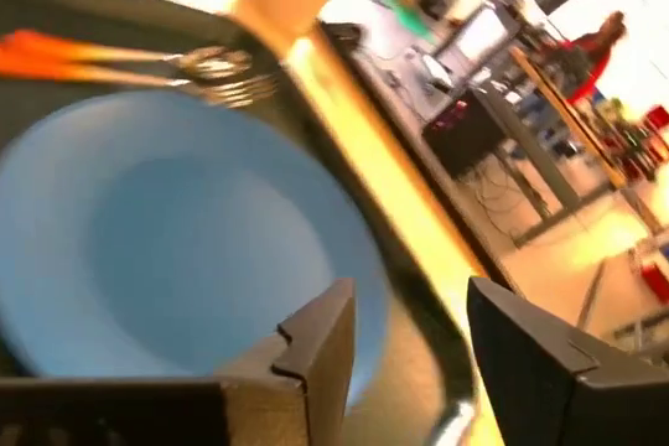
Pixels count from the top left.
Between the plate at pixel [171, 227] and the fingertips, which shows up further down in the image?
the fingertips
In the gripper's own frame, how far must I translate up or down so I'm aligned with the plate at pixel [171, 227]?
down: 3.1 centimeters
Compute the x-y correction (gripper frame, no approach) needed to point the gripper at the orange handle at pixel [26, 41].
left: 22.5 centimeters; up: 7.5 centimeters
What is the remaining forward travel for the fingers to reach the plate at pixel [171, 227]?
13.1 centimeters
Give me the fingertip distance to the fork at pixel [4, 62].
27.6 centimeters
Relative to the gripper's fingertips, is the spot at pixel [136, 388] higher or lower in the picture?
lower
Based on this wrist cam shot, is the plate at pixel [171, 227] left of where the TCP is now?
yep
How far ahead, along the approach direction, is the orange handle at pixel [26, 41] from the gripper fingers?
17.1 centimeters
